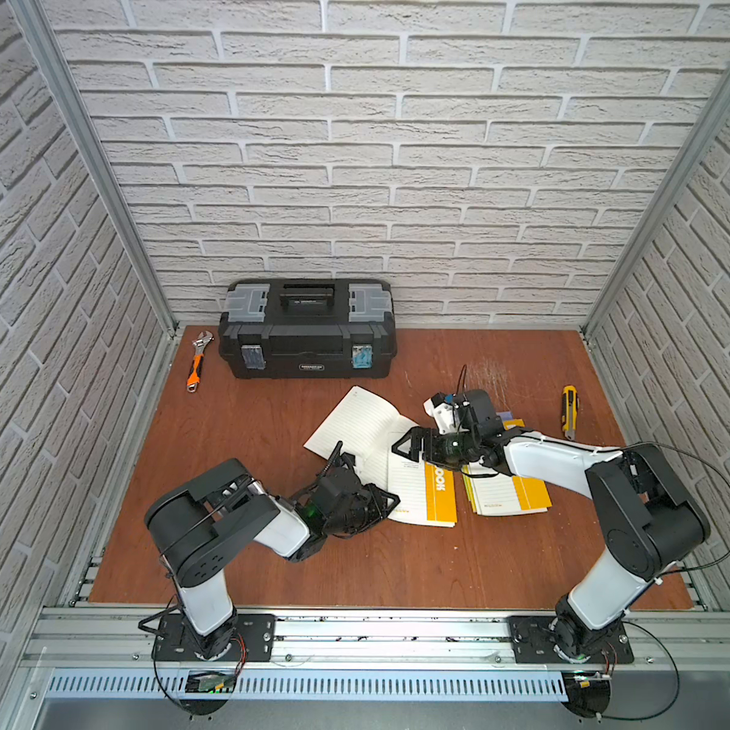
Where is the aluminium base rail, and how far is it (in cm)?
(331, 670), 73.1 cm
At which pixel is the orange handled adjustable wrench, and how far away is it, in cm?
(194, 373), 110.9 cm
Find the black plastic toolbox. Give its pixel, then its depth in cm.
(269, 328), 98.0 cm
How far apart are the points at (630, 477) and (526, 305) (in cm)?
76.6
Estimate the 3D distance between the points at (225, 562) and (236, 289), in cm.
71.2
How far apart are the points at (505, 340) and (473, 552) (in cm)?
59.0
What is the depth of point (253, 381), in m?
1.107
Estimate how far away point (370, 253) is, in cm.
109.6
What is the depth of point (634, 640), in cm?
76.9
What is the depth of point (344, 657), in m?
0.743
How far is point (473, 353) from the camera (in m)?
1.179
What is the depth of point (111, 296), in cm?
98.1
